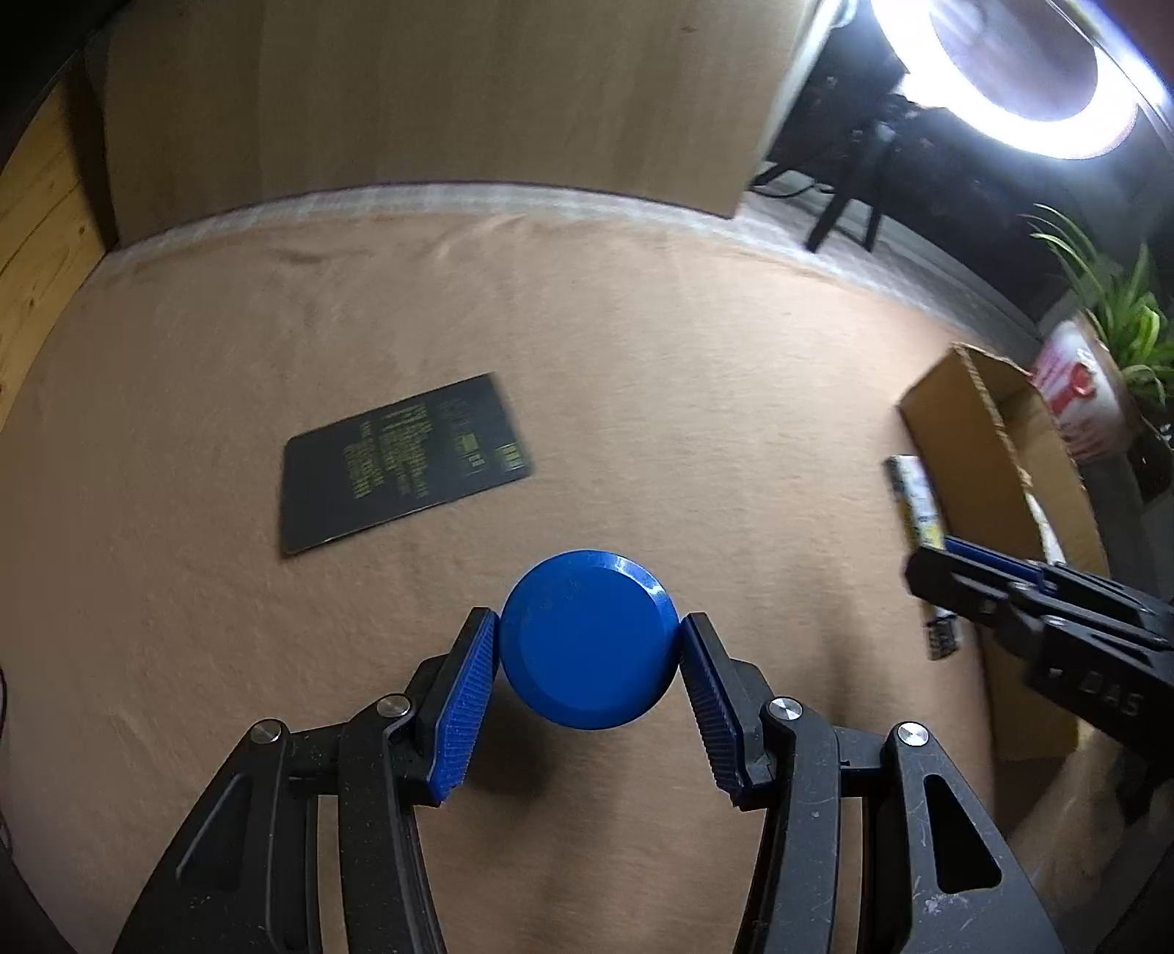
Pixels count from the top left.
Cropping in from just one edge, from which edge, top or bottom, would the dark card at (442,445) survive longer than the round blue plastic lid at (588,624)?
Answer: bottom
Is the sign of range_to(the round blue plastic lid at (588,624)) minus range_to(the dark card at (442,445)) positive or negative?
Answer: negative
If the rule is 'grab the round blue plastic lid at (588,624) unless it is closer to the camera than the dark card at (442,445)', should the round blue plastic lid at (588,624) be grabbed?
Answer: no
